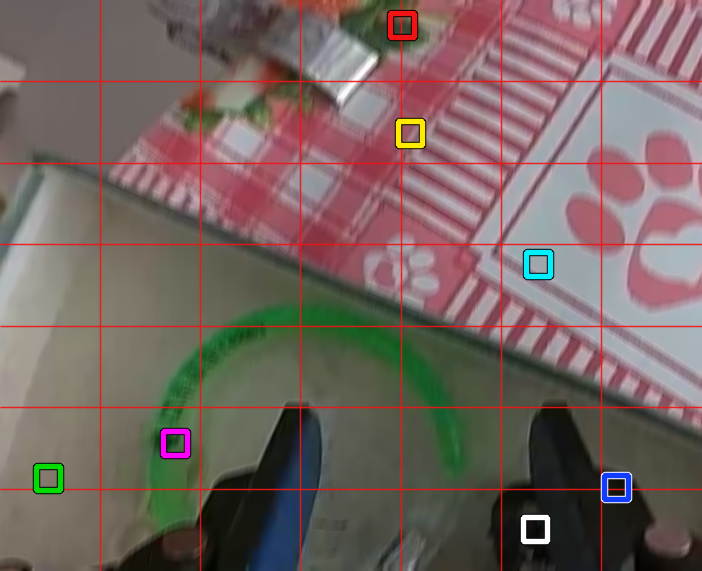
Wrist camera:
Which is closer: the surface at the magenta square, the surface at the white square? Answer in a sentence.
Of the surface at the white square and the surface at the magenta square, the one nearer the lens is the surface at the white square.
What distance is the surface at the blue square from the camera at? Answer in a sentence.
Relative to the camera, the surface at the blue square sits at a depth of 3.4 inches.
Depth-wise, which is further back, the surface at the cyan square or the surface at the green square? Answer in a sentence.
Of the surface at the cyan square and the surface at the green square, the one with the larger depth is the surface at the green square.
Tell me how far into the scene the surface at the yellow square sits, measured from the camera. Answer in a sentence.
In camera coordinates, the surface at the yellow square has a depth of 6.4 inches.
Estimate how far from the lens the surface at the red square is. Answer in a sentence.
In this image, the depth of the surface at the red square is roughly 6.8 inches.
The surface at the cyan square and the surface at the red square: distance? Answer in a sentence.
The 3D distance between the surface at the cyan square and the surface at the red square comes to 3.3 inches.
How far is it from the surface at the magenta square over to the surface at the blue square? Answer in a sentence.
The straight-line distance between the surface at the magenta square and the surface at the blue square is 4.1 inches.
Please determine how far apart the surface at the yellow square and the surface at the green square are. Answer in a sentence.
The distance of the surface at the yellow square from the surface at the green square is about 5.9 inches.
